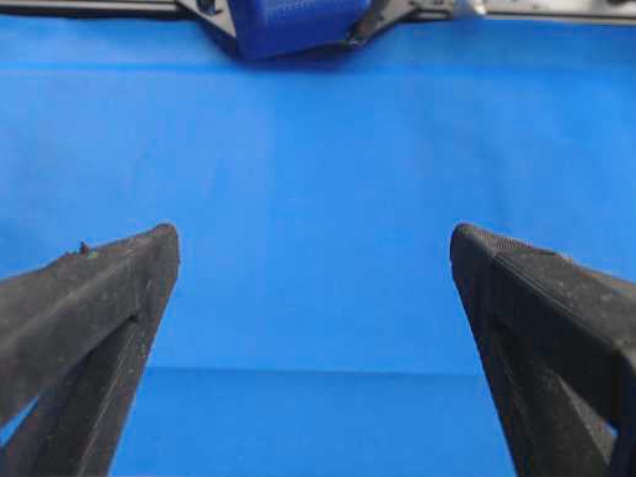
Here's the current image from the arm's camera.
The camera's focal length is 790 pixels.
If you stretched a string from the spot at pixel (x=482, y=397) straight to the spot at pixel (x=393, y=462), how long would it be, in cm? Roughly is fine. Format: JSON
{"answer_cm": 6}
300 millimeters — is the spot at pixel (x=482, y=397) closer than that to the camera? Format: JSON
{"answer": false}
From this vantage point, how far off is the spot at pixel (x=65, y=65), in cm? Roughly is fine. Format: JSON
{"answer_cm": 59}
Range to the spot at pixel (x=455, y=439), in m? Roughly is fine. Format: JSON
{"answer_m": 0.42}
